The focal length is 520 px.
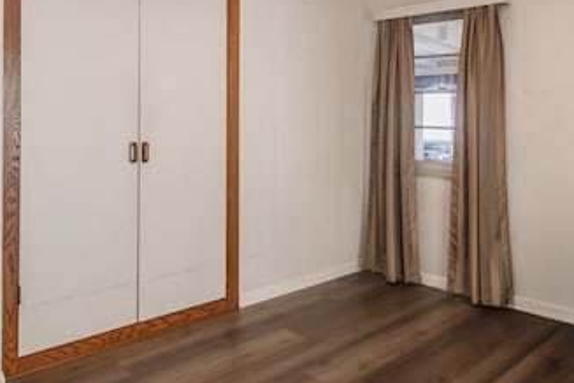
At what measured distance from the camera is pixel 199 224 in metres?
3.29

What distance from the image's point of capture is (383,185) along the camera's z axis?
4279 mm

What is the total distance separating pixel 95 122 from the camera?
2696 mm

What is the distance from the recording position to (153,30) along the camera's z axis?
2895mm

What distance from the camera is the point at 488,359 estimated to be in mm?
2908

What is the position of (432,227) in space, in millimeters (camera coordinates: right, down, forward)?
(1135, 264, 4114)

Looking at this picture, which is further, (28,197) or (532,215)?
(532,215)

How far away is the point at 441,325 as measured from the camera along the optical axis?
3.35 metres

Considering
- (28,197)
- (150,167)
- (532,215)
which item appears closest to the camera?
(28,197)

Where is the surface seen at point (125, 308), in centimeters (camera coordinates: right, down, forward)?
(-92, 65, 297)

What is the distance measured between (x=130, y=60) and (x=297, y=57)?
1.43 meters

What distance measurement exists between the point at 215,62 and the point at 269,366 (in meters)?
1.83

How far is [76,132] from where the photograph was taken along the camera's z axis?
2.63m

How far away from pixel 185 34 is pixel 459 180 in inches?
85.3

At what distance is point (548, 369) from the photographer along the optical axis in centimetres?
281

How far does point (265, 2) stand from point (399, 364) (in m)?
2.47

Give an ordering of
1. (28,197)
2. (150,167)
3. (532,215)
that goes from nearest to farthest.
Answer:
(28,197), (150,167), (532,215)

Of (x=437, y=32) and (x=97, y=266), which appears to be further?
(x=437, y=32)

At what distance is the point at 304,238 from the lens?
401cm

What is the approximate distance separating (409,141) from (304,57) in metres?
1.07

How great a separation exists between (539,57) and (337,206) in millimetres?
1840

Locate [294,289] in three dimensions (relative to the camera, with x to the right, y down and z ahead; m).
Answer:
(0.05, 0.71, 3.95)

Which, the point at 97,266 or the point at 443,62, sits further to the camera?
the point at 443,62
